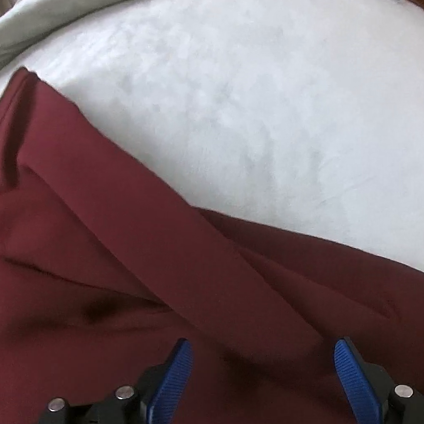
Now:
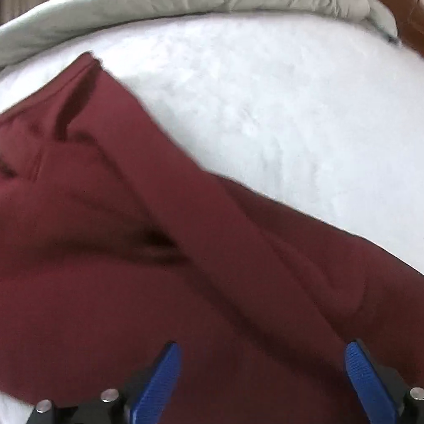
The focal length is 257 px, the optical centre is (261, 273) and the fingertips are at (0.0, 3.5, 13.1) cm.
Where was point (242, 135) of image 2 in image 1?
[219, 127]
